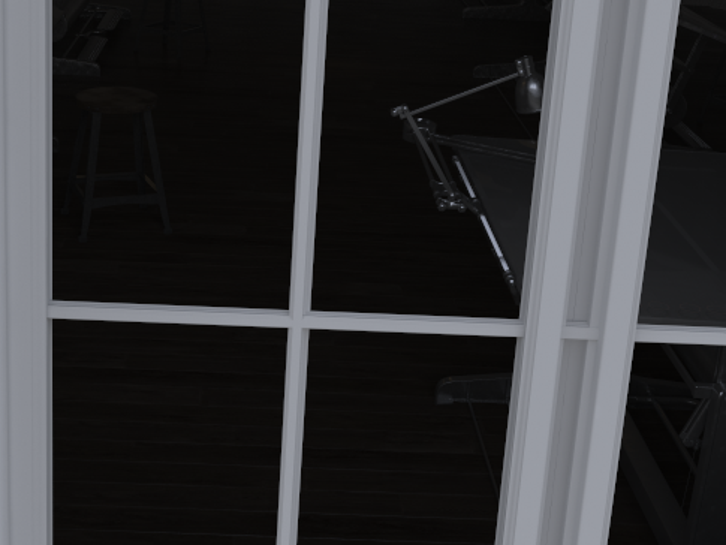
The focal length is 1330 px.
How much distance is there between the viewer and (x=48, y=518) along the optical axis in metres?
1.62

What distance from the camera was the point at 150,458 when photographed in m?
3.55

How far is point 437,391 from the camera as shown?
3.95 meters

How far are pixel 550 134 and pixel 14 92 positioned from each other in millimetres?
582

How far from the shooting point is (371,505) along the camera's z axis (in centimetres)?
342

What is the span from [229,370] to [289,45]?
4.83 meters

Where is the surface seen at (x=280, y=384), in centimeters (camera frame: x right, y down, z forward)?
(-25, 33, 401)

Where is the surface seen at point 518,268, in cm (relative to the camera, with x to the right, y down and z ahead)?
(33, -1, 284)

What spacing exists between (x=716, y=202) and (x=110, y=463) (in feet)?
5.59

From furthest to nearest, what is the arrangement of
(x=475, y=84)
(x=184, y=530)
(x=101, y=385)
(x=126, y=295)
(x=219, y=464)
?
(x=475, y=84)
(x=126, y=295)
(x=101, y=385)
(x=219, y=464)
(x=184, y=530)

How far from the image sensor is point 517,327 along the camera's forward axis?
1.55m

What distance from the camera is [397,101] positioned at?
290 inches

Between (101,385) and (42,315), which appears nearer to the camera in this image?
(42,315)

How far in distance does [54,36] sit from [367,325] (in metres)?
6.32

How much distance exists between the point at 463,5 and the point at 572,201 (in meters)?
9.17

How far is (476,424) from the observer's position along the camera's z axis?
3.83 meters

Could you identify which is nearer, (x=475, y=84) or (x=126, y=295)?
(x=126, y=295)

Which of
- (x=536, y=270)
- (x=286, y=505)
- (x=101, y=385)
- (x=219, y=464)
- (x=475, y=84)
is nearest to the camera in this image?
(x=536, y=270)

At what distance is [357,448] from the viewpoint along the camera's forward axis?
12.1 feet

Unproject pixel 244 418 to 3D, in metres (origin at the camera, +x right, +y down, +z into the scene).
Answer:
(-0.34, 0.41, 3.80)

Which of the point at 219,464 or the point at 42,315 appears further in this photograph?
the point at 219,464

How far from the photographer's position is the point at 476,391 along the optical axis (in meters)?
3.99

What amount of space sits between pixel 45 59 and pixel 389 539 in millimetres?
2124
